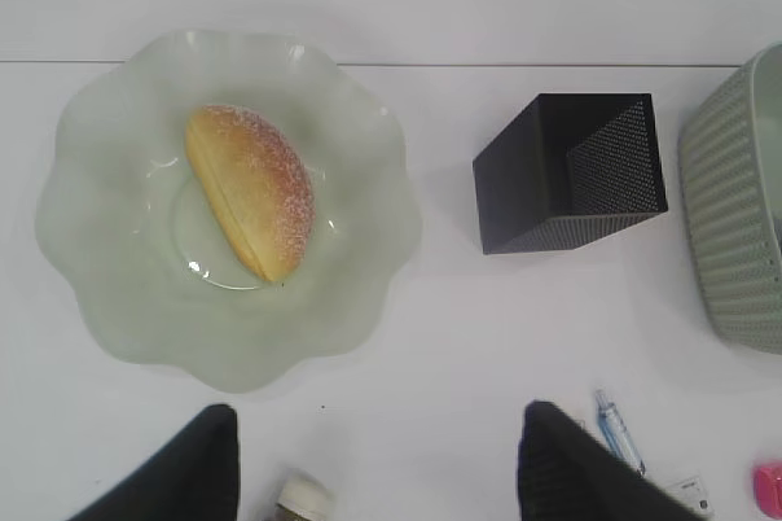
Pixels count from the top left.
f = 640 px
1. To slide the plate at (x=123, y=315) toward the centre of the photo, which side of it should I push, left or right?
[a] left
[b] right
[a]
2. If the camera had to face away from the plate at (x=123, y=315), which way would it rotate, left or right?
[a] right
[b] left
[a]
